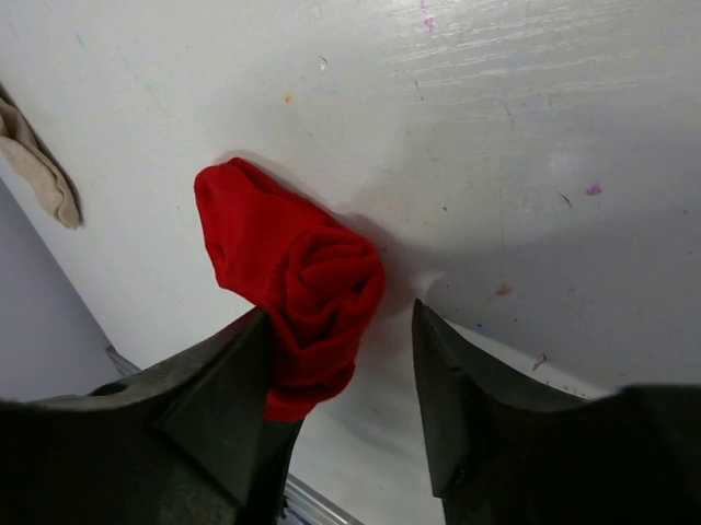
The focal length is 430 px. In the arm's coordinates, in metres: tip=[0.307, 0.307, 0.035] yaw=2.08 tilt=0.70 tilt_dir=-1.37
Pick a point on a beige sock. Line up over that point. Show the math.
Beige sock: at (30, 163)
Where the gripper would land: (382, 280)
Offset right in the picture ~ -0.333 m
Offset up in the picture ~ -0.044 m (measured parallel to the ground, though from here the point appears above the landing spot)
Picture right, in the arm's axes = (cos(yaw), sin(yaw)) = (cos(2.08), sin(2.08)) = (-0.487, 0.873)
Picture up, in the arm's axes = (-sin(yaw), cos(yaw)) = (-0.873, -0.487)
Move = offset right * picture right + offset up * picture up = -0.333 * (-0.487, 0.873) + (-0.044) * (-0.873, -0.487) = (0.201, -0.269) m
Goal = tip + move = (0.307, 0.307) + (0.201, -0.269) = (0.508, 0.038) m
Distance to move = sqrt(0.201**2 + (-0.269)**2) = 0.336 m
Lined up before moving (within 0.02 m)? 0.336 >= 0.02, so no
